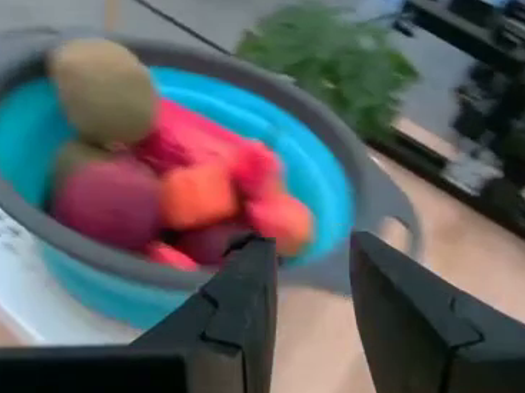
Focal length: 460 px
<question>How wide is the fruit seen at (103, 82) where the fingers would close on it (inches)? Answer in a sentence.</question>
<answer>From the image, the width of the fruit seen at (103, 82) is estimated at 1.8 in.</answer>
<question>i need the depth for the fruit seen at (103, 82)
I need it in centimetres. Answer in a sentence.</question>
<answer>The z-distance from the camera to the fruit seen at (103, 82) is 22.3 cm.</answer>
